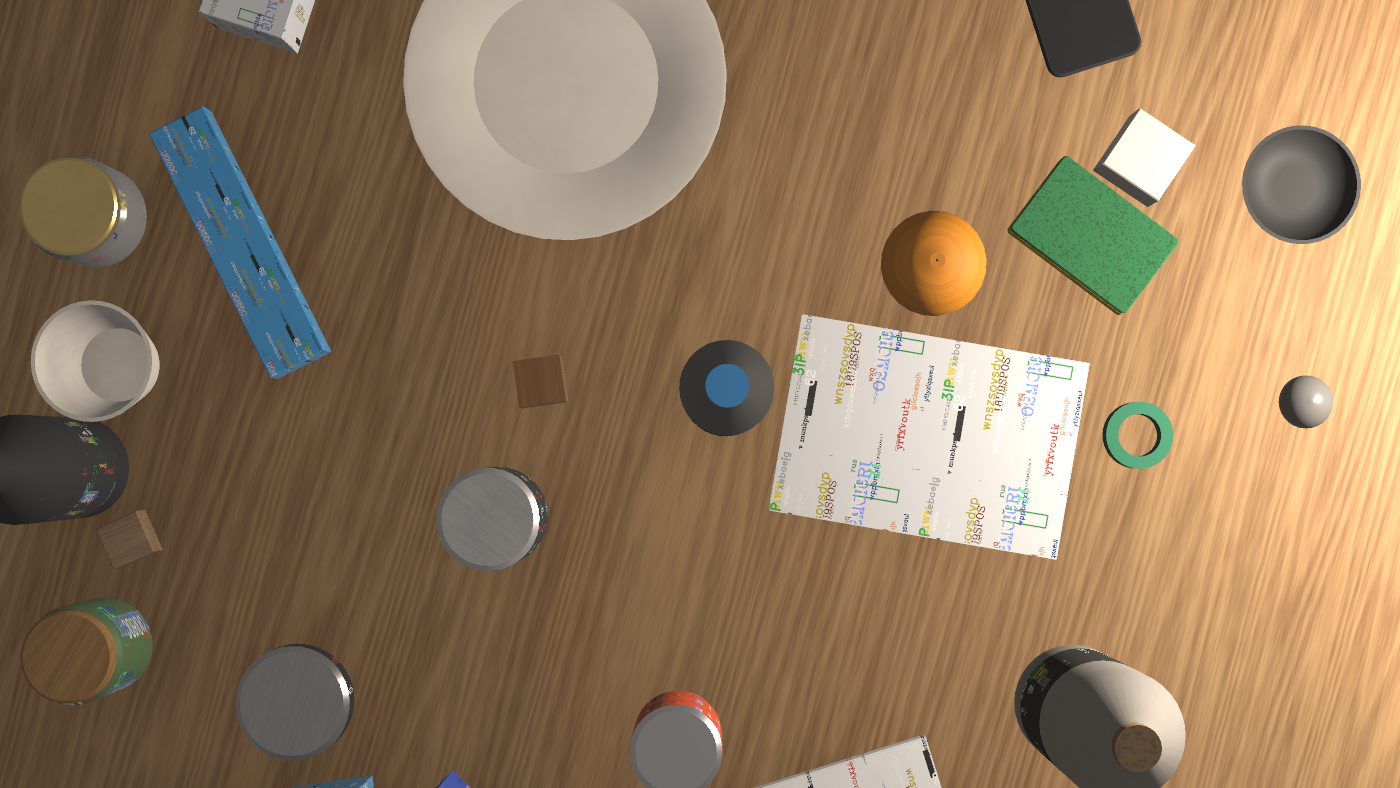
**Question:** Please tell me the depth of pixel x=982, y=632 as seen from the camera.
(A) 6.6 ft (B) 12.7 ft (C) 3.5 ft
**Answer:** (A)

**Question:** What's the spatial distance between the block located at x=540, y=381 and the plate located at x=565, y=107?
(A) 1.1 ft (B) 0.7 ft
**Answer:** (B)

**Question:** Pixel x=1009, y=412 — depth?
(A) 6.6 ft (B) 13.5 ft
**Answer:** (A)

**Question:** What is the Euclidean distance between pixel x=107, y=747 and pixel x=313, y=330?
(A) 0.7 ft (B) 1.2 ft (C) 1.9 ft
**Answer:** (B)

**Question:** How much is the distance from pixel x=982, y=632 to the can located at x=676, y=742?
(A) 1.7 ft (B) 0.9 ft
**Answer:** (B)

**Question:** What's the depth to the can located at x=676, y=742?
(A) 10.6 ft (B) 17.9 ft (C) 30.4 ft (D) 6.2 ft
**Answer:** (D)

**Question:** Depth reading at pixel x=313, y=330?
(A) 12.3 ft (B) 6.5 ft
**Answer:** (B)

